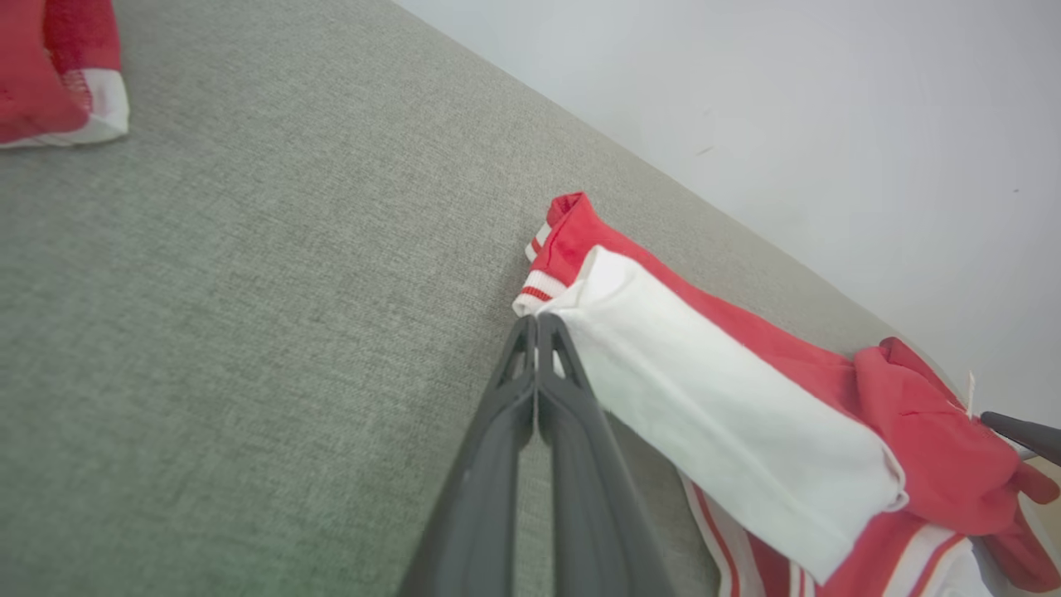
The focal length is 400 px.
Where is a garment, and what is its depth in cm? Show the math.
Position in the image: (790, 463)
Edge pixels: (679, 467), (757, 357)
Apparent span = sqrt((757 - 679)^2 + (467 - 357)^2) = 135 px
Real span ≈ 4.2 cm
Distance = focal length * real span / apparent span = 400 * 4.2 / 135 = 12.4 cm
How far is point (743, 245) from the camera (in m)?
0.339
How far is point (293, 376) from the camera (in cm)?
11.1
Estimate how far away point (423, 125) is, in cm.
20.1
